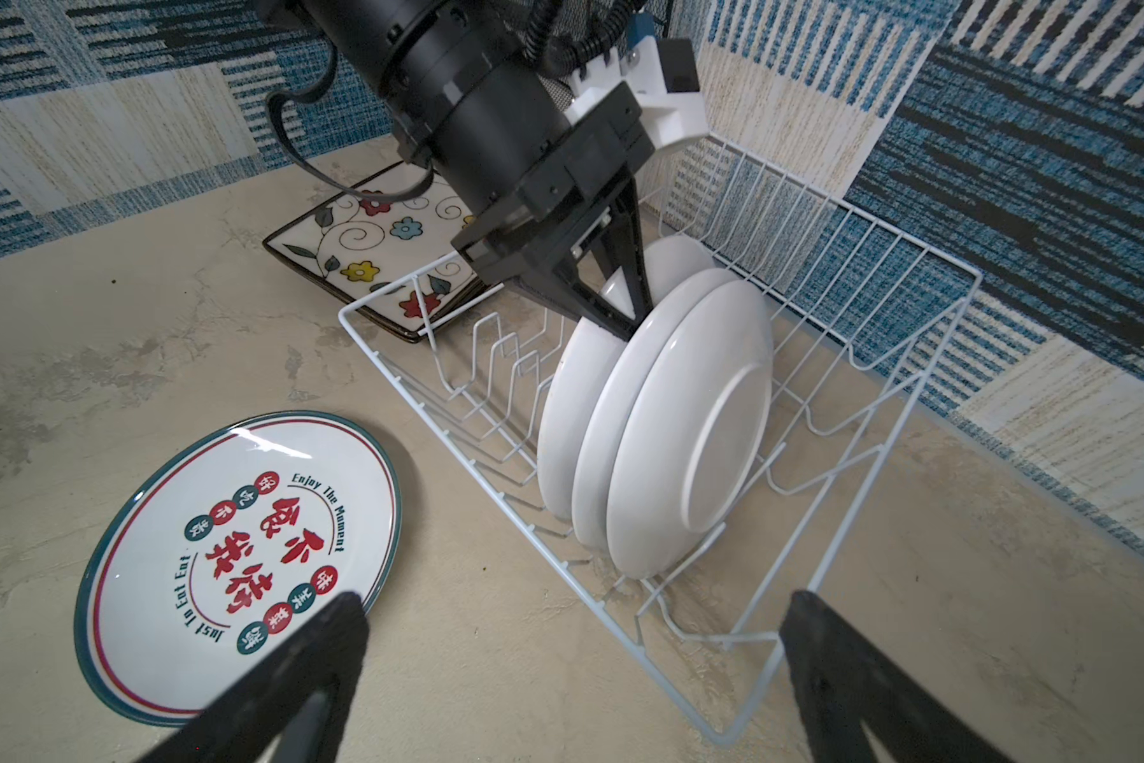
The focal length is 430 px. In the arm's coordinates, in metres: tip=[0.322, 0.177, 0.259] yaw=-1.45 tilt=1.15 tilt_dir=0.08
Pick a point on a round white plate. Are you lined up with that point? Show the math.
Round white plate: at (261, 527)
Spot straight below the gripper: (542, 711)
Offset right in the picture ≈ -0.223 m
Offset up in the picture ≈ 0.104 m
Picture right, in the arm's axes = (cos(yaw), sin(yaw)) = (cos(-1.45), sin(-1.45)) = (0.121, -0.993)
Picture up, in the arm's axes = (-sin(yaw), cos(yaw)) = (0.993, 0.121)
Move = offset right × picture right + offset up × picture up = -0.223 × (0.121, -0.993) + 0.104 × (0.993, 0.121) = (0.076, 0.234) m
Target = tip + move = (0.322, 0.177) + (0.076, 0.234) = (0.398, 0.411) m
Distance to move = √(0.076² + 0.234²) = 0.246 m
Lined up (within 0.02 m)? 0.246 ≥ 0.02, so no
